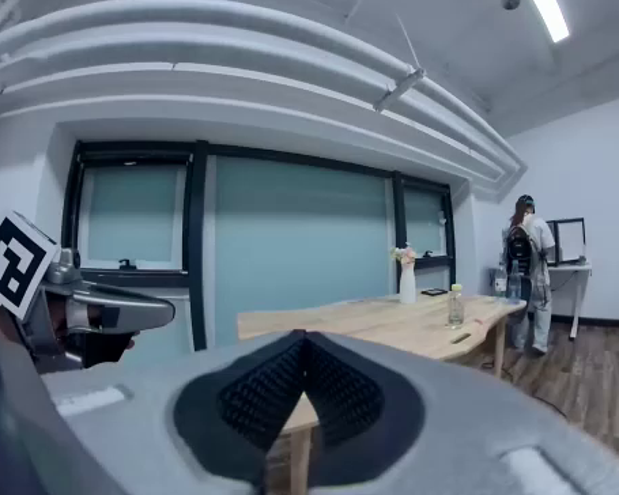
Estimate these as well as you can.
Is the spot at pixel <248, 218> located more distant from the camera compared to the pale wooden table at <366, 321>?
Yes.
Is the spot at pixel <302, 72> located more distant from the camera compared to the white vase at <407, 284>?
No.
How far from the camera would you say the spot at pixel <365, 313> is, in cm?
102.3 centimetres.
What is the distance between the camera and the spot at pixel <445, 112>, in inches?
52.4 inches.
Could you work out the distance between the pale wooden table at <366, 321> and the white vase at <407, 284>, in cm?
41.1 centimetres.
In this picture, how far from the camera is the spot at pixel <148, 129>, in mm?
934 millimetres.
